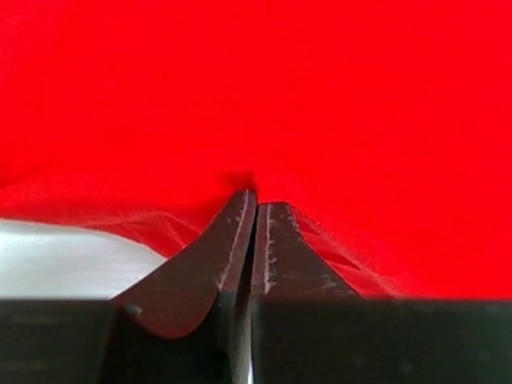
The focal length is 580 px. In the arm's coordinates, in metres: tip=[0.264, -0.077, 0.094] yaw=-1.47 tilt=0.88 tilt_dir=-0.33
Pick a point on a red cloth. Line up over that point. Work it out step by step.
Red cloth: at (448, 18)
Going straight down, the gripper lands at: (173, 165)
Offset right in the picture ≈ 0.132 m
Offset up in the picture ≈ 0.061 m
Picture right, in the arm's axes = (cos(yaw), sin(yaw)) = (cos(-1.47), sin(-1.47)) = (0.101, -0.995)
Picture up, in the arm's axes = (-sin(yaw), cos(yaw)) = (0.995, 0.101)
Move = offset right · picture right + offset up · picture up = 0.132 · (0.101, -0.995) + 0.061 · (0.995, 0.101) = (0.074, -0.125) m
Target = tip + move = (0.264, -0.077) + (0.074, -0.125) = (0.338, -0.202) m
Distance to move = √(0.074² + (-0.125)²) = 0.145 m
Lined up already (within 0.02 m)? 0.145 ≥ 0.02, so no
